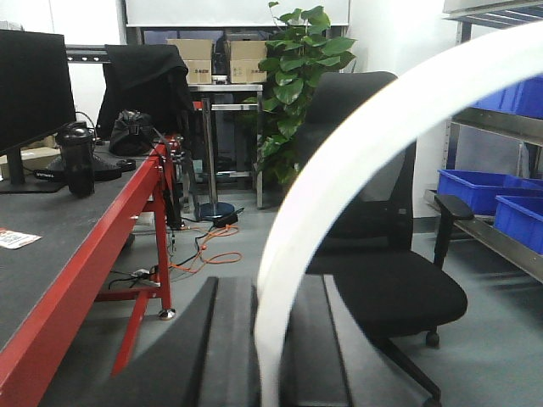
(1) The white arched strip at (372, 132) and the spot at (293, 387): distance (meters)? Number only.
Solution: 0.05
(2) From the camera, how far is the spot at (263, 125) (meters)? Number only.
Solution: 2.94
(3) From the camera, how far is the dark bottle (meters)? Number only.
Solution: 1.14
